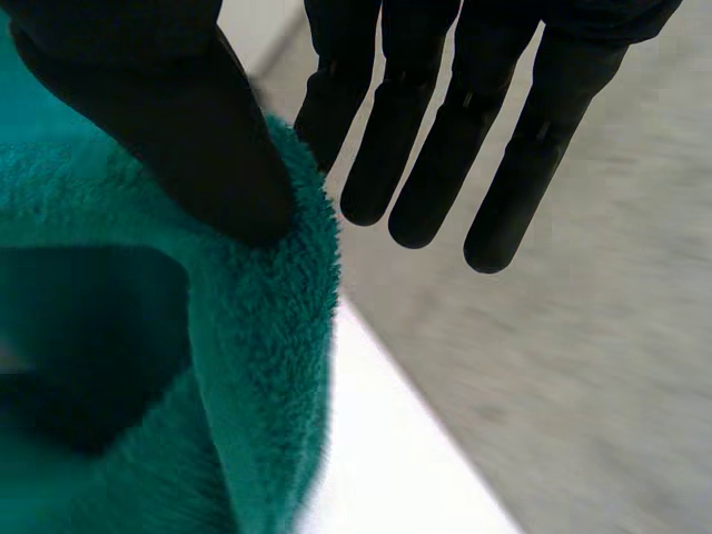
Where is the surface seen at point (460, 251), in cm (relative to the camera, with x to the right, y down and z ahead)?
(16.2, -1.7, 66.0)

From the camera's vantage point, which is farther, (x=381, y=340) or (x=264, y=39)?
(x=264, y=39)

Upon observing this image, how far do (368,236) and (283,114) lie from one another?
13.08 inches

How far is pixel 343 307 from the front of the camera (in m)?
0.72

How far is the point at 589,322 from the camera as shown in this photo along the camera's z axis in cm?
56.3

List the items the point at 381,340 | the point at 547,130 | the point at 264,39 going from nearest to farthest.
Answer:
the point at 547,130 → the point at 381,340 → the point at 264,39

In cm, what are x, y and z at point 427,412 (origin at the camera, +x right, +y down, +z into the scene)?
(11.2, 22.1, 64.9)

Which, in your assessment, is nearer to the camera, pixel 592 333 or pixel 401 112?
pixel 401 112

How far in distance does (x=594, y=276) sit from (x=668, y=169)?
6.13 inches

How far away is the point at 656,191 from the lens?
539 mm

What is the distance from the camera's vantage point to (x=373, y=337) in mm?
710

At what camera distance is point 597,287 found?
0.56 meters

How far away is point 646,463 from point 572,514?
0.11 metres

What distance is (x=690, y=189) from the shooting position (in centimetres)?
52.2

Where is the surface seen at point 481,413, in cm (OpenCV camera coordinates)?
(18.3, 21.3, 61.9)

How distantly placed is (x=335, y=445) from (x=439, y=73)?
57.9 centimetres

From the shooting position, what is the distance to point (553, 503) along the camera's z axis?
56.1 cm

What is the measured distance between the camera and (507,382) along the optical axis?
605 mm

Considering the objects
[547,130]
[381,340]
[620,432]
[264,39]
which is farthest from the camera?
[264,39]

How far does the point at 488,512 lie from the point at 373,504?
0.23 metres

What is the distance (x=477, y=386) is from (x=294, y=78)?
0.67 m

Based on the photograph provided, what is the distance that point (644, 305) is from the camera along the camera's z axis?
533 millimetres

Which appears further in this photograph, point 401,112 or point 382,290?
point 382,290
